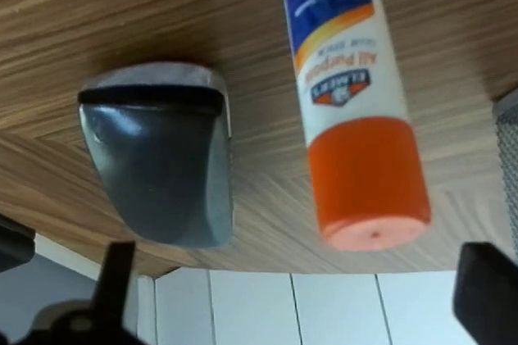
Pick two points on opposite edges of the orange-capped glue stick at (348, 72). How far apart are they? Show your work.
Physical size ~ 2.7 cm
Edges: (297, 83), (396, 62)
Size in pixels = sqrt((396 - 297)**2 + (83 - 62)**2) = 101 px
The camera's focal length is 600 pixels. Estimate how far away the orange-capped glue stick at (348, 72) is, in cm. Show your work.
Depth = focal length * physical size / size in pixels = 600 * 2.7 / 101 = 16.0 cm
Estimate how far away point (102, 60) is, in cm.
25.1
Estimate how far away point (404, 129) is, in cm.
15.7
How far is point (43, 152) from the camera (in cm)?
32.3
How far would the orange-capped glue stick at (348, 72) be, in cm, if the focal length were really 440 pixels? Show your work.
Depth = focal length * physical size / size in pixels = 440 * 2.7 / 101 = 11.8 cm
